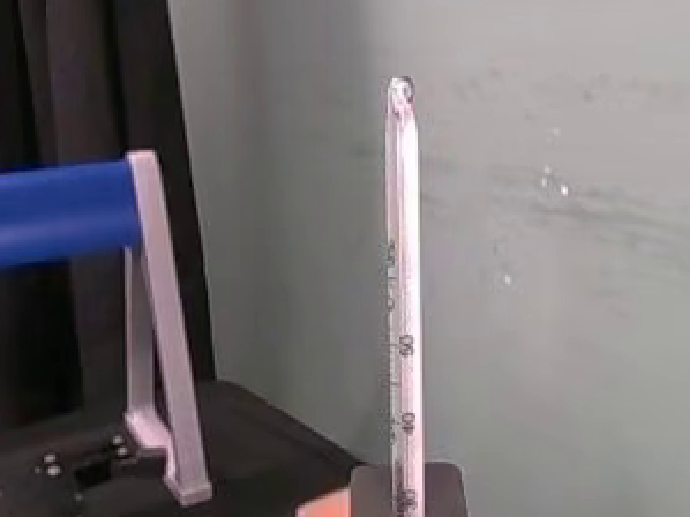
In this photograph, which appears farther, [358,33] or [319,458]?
[358,33]

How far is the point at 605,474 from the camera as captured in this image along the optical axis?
944 millimetres

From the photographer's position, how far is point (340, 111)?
1199mm

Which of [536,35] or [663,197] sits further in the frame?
[536,35]

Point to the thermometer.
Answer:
(402, 333)

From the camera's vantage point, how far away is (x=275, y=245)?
4.645 feet

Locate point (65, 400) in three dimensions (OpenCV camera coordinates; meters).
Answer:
(-0.377, 0.190, 1.253)

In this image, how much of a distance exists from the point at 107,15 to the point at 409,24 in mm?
350

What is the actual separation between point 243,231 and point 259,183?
4.37 inches

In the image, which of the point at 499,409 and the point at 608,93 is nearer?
the point at 608,93

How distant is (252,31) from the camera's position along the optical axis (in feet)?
4.413

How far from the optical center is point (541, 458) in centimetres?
102.3

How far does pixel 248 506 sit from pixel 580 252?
405mm

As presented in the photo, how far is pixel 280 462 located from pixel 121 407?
21.2 centimetres

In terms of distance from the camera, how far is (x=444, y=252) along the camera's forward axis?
1.085 meters

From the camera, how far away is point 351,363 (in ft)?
4.281

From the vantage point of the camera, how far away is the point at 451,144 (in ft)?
3.385

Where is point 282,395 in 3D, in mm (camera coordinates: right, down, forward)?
(-100, 219, 1500)
